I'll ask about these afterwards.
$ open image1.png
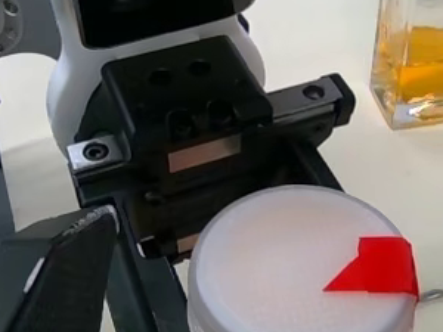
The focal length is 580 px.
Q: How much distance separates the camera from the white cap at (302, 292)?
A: about 0.098 m
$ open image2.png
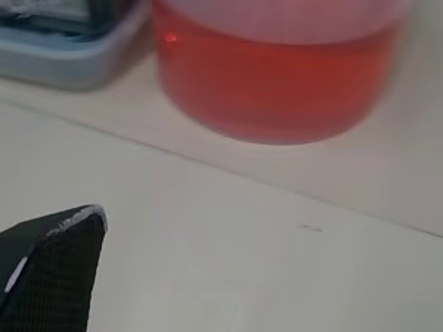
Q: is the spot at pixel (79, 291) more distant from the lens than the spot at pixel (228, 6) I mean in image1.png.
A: no
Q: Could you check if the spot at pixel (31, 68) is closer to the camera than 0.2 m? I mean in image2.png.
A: no
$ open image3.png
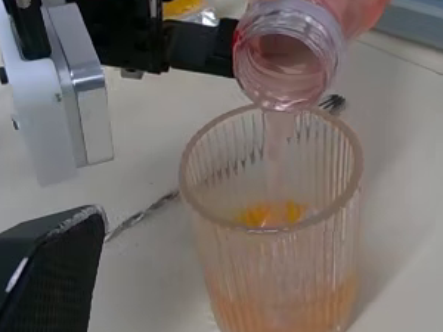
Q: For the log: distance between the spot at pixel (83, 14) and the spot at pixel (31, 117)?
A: about 0.061 m
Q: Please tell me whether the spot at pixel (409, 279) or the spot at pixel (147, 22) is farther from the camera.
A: the spot at pixel (409, 279)
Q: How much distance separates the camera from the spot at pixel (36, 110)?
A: about 0.167 m
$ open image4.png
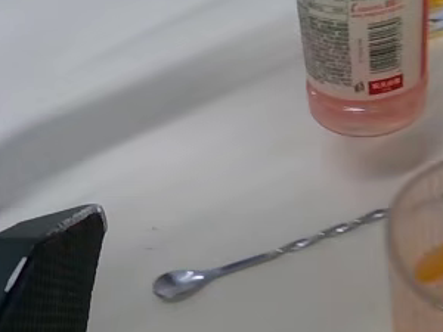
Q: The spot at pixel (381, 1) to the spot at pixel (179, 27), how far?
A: about 0.242 m
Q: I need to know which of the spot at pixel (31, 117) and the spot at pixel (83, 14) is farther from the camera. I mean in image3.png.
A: the spot at pixel (83, 14)
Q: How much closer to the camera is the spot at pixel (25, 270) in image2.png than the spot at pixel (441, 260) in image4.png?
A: 0.141 m
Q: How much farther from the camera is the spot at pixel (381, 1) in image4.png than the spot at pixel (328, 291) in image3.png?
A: 0.045 m
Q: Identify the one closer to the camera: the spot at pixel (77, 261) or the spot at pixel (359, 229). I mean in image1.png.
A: the spot at pixel (77, 261)
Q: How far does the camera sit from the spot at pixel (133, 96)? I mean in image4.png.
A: about 0.426 m
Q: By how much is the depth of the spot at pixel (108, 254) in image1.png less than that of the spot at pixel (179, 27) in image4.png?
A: 0.384 m
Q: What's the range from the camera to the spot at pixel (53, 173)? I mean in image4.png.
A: about 0.384 m
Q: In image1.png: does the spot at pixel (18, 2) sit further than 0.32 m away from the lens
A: no
